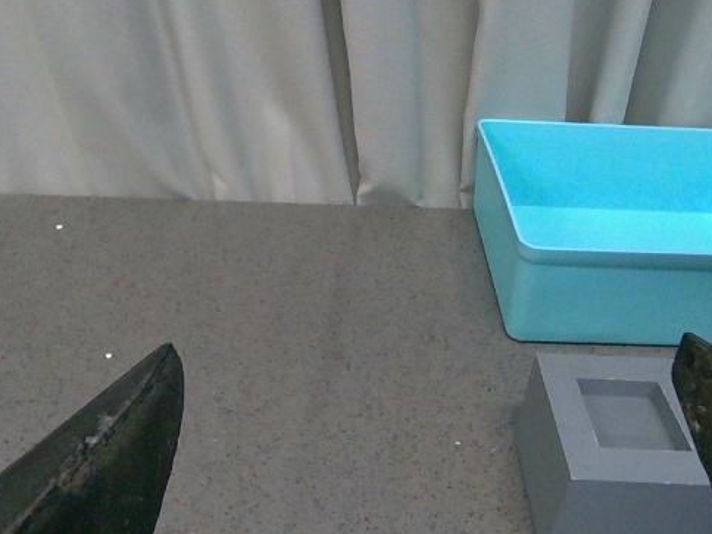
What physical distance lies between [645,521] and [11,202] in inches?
26.74

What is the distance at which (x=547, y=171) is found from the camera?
644 mm

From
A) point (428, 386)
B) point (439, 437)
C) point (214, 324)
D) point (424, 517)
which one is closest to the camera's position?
point (424, 517)

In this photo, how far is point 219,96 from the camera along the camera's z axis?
0.609m

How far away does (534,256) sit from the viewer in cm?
42.7

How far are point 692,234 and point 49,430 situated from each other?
63.9cm

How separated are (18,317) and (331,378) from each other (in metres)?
0.278

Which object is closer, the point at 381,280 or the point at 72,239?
the point at 381,280

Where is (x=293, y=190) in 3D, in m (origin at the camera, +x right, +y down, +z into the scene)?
(-0.071, -0.087, 0.668)

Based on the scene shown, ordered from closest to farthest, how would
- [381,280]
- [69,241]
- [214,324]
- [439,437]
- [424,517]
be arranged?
[424,517] → [439,437] → [214,324] → [381,280] → [69,241]

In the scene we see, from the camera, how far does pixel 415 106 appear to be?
603 mm

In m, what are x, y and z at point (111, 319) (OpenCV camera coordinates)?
(-0.209, 0.045, 0.504)

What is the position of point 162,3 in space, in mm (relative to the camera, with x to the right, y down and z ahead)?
(-186, -253, 557)

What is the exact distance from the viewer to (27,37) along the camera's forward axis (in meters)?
0.577

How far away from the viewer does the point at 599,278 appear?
0.438 meters

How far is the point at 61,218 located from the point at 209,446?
368 millimetres

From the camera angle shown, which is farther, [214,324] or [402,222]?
[402,222]

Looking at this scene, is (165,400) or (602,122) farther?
(602,122)

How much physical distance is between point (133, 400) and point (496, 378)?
0.406 meters

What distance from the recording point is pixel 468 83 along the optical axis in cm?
60.6

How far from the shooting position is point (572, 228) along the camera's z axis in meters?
0.638

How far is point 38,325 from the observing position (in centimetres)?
49.6

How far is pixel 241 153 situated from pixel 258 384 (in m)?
0.298
